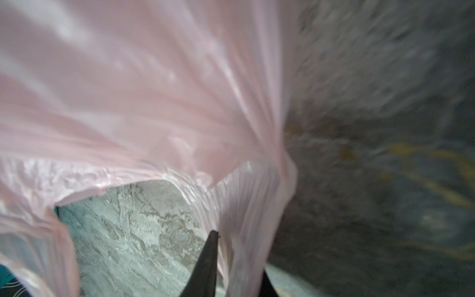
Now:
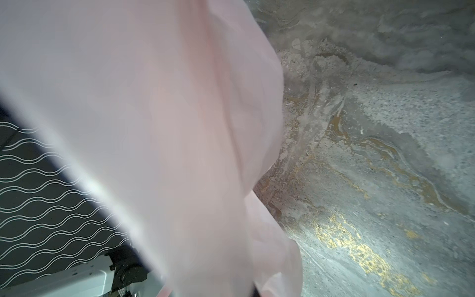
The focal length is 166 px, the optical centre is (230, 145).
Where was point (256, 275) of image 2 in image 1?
moved
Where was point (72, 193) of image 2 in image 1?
out of view
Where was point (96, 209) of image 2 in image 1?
out of view
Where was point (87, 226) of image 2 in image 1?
out of view
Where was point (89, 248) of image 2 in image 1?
out of view
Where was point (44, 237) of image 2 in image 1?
out of view
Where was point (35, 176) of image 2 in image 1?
out of view
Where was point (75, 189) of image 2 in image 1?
out of view
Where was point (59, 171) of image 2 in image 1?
out of view
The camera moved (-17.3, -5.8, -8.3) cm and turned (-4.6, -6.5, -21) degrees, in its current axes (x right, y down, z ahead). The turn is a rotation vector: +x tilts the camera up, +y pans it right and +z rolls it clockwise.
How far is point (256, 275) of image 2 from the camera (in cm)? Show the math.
Match in image 1: it moved, so can't triangulate
Estimated depth: about 9.9 cm
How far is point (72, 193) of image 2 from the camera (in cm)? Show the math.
Match in image 1: out of view, so can't triangulate
Estimated depth: about 55.9 cm
